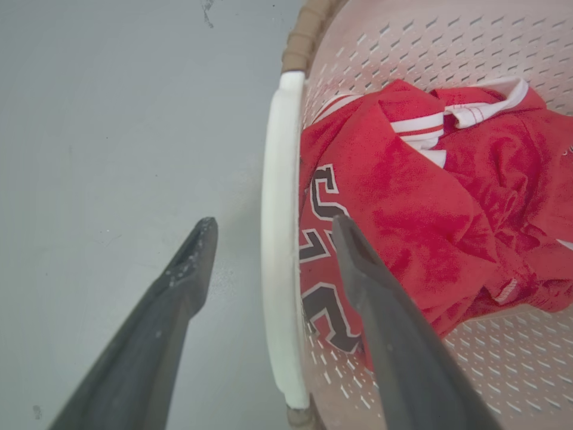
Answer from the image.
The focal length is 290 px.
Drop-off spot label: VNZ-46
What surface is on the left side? It is a plain, smooth grey surface with a few dark marks.
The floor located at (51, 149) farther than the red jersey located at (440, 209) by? Close to 8.9 cm.
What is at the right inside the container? Red clothing with white trim
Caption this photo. Two dark gripper fingers reach around the white handle of a basket with red clothing inside.
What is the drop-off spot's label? VNZ-46
